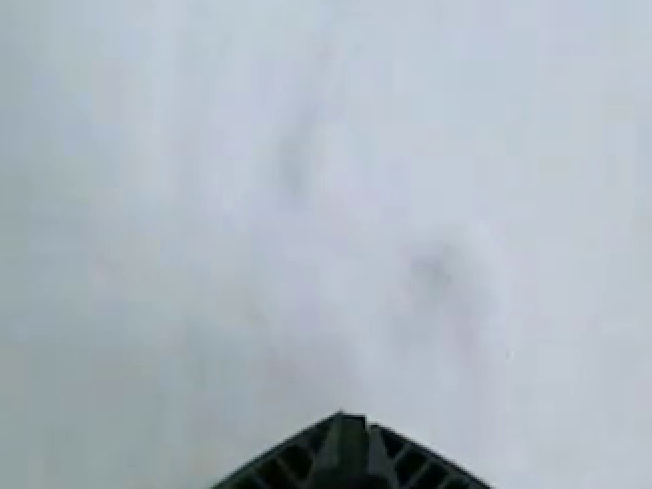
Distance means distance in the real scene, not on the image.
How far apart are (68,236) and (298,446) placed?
66 mm

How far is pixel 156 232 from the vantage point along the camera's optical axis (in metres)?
0.163

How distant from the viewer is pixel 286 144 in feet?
0.541

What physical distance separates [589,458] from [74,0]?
125mm

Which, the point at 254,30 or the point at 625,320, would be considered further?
the point at 254,30

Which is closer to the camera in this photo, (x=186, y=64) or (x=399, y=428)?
(x=399, y=428)

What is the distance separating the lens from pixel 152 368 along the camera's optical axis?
0.157 metres

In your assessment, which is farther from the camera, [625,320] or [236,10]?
[236,10]

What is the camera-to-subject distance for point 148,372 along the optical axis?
157mm

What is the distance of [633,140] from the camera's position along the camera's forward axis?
157 mm

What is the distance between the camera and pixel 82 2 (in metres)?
0.177

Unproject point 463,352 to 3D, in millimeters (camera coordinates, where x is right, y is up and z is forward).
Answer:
(23, -18, 151)

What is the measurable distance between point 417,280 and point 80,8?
81 millimetres

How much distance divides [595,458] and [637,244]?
0.038 m

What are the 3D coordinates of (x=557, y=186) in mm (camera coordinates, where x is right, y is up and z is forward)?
(41, 10, 157)

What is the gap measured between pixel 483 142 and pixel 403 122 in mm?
15

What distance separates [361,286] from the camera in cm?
15.6

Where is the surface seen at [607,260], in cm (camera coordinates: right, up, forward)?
(4.8, -0.3, 15.2)

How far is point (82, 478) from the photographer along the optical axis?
0.153 m

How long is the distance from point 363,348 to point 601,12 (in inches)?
2.95

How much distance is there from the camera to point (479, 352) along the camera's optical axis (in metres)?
0.151
